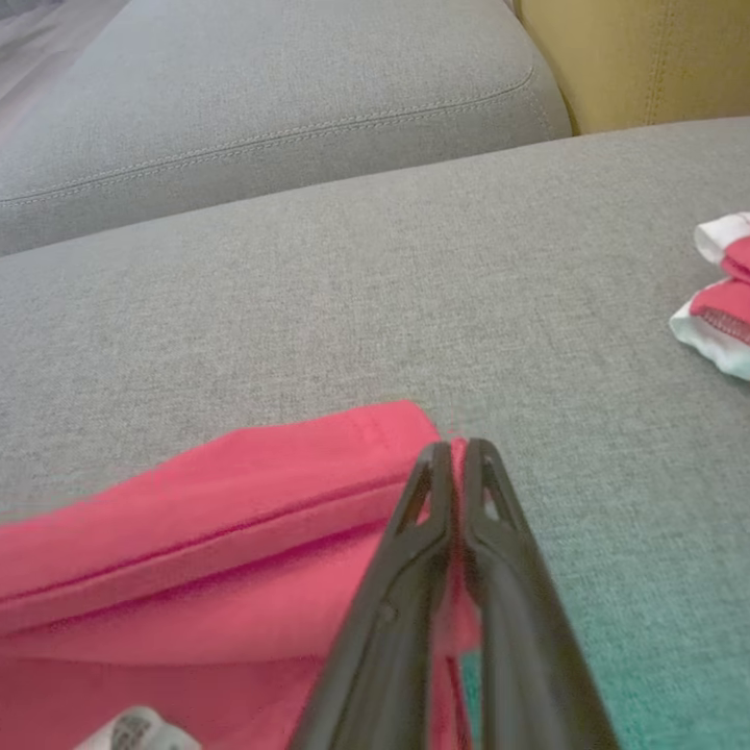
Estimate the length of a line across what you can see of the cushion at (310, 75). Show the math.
Real size ≈ 49.2 cm
Edges: (10, 139), (524, 31)
Size in pixels = √((524 − 10)² + (139 − 31)²) = 525 px
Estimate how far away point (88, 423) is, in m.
0.173
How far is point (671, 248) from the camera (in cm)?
20.4
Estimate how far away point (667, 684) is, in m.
0.112
